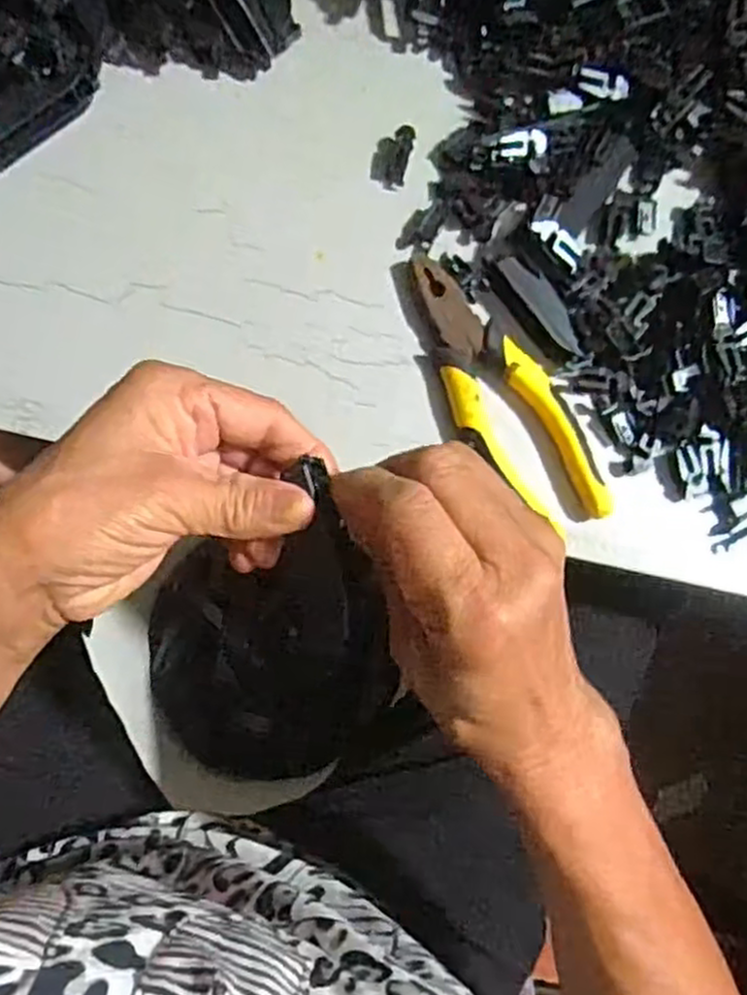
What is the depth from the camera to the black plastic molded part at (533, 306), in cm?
38.4
